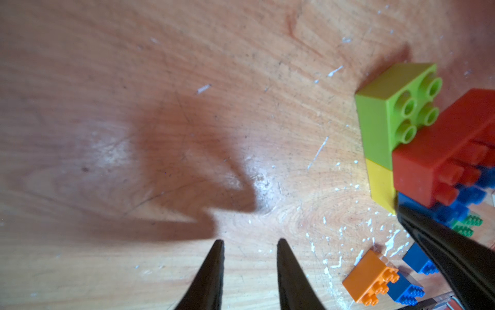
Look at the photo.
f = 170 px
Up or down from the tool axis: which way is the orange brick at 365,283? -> It's down in the gripper's frame.
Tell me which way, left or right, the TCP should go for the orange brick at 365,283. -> It's right for the orange brick at 365,283.
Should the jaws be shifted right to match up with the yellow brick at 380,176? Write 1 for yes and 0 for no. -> 1
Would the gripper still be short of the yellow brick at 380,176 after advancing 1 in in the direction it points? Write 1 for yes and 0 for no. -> 1
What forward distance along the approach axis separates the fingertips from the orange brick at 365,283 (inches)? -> 1.5 in along the approach axis.
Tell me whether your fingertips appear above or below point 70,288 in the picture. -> In the picture, the fingertips are above point 70,288.
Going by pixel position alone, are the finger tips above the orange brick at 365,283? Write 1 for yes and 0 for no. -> 1.
